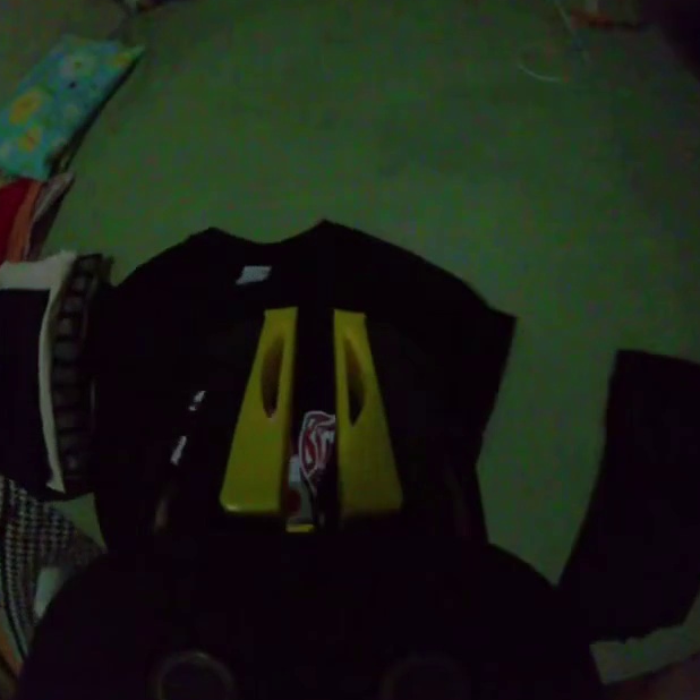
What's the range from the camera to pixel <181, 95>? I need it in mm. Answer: approximately 526 mm
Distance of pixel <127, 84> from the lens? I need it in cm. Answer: approximately 61.3 cm
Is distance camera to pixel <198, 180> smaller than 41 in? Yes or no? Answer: yes
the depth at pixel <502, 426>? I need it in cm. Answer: approximately 31.8 cm
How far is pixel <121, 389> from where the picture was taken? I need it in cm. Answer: approximately 41.8 cm
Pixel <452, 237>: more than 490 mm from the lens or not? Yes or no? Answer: no
